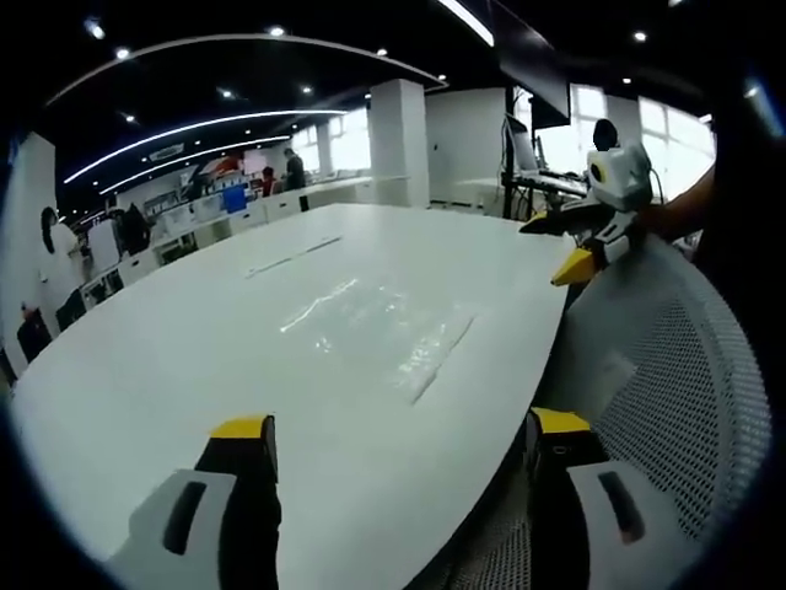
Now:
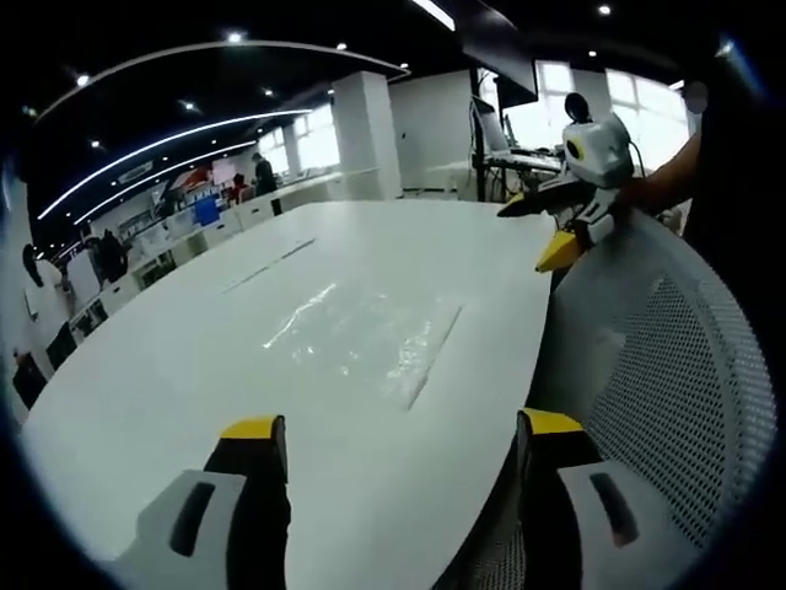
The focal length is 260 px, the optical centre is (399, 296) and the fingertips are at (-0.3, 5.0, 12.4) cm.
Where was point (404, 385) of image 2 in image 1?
[414, 380]
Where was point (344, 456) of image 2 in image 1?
[346, 446]
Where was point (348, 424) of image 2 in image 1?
[354, 414]
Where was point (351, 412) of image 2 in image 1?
[359, 402]
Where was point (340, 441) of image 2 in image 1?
[344, 431]
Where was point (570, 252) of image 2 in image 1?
[586, 268]
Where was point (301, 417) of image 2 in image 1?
[307, 405]
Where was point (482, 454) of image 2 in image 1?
[484, 460]
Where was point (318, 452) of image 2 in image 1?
[321, 441]
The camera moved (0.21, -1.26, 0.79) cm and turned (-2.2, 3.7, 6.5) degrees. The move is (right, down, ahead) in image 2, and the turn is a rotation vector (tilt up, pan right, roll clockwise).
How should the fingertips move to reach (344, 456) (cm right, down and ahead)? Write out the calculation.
Same point in image 1: (346, 446)
Lens distortion: too large to triangulate
Estimated depth: about 18.4 cm
Right of the camera: about -4.6 cm
Down from the camera: about 13.3 cm
Offset = (right, down, depth) - fingertips = (-4.6, 13.3, 18.4) - (-0.3, 5.0, 12.4) = (-4.3, 8.3, 6.0) cm
Between the fingers? no
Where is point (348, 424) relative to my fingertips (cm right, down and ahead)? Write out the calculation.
Same point in image 1: (354, 414)
Lens distortion: too large to triangulate
Estimated depth: about 21.2 cm
Right of the camera: about -4.6 cm
Down from the camera: about 11.6 cm
Offset = (right, down, depth) - fingertips = (-4.6, 11.6, 21.2) - (-0.3, 5.0, 12.4) = (-4.3, 6.6, 8.8) cm
Between the fingers? no
